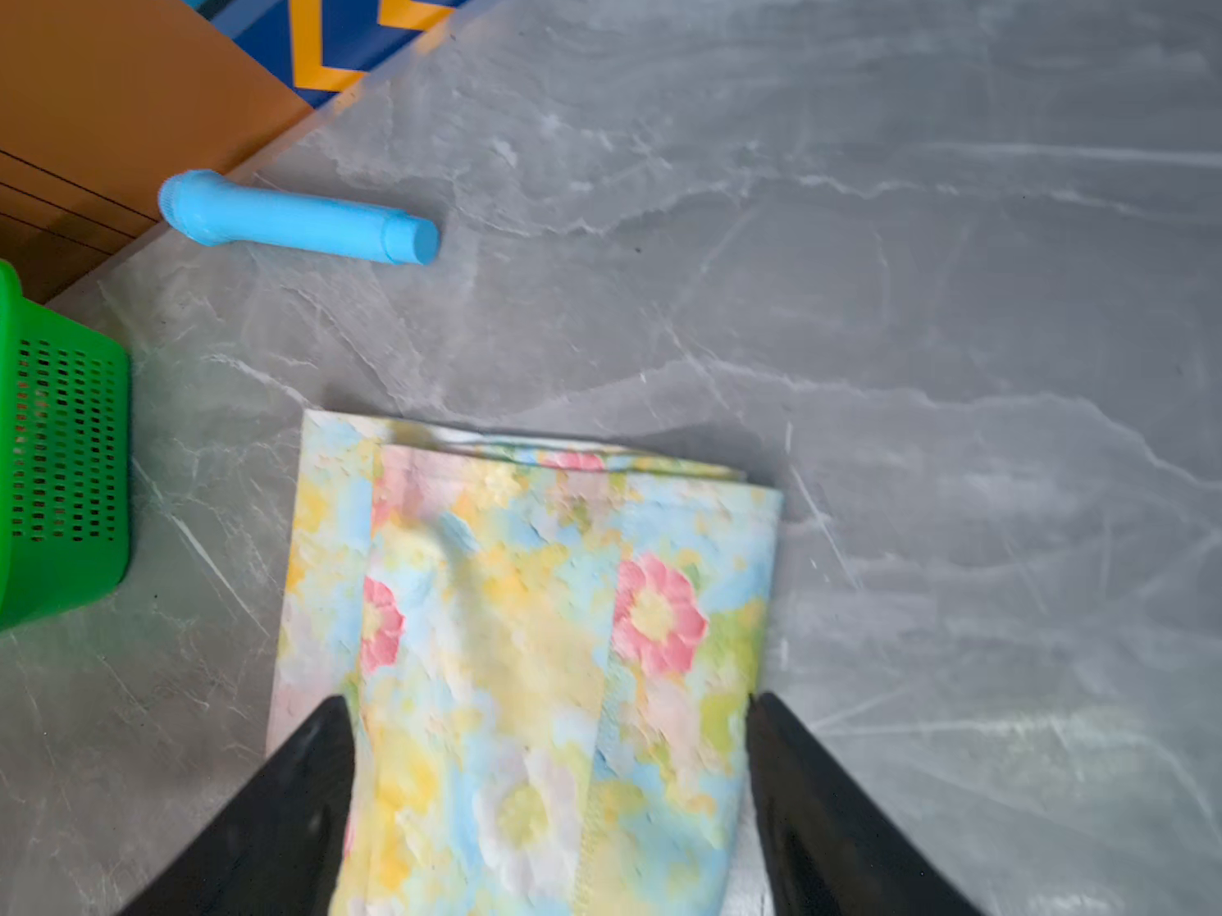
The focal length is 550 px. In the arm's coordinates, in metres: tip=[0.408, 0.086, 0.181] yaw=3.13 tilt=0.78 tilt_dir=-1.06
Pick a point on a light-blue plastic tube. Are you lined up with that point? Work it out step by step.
Light-blue plastic tube: at (215, 210)
Spot straight below the gripper: (702, 606)
Gap right in the image ≈ -0.310 m
Gap up in the image ≈ 0.227 m
Image right, in the arm's axes = (cos(yaw), sin(yaw)) = (cos(3.13), sin(3.13)) = (-1.000, 0.012)
Image up, in the arm's axes = (-sin(yaw), cos(yaw)) = (-0.012, -1.000)
Move = gap right × image right + gap up × image up = -0.310 × (-1.000, 0.012) + 0.227 × (-0.012, -1.000) = (0.307, -0.231) m
Goal = tip + move = (0.408, 0.086) + (0.307, -0.231) = (0.715, -0.145) m
Length of the move = √(0.307² + (-0.231)²) = 0.384 m
Lined up (within 0.02 m)? 0.384 ≥ 0.02, so no
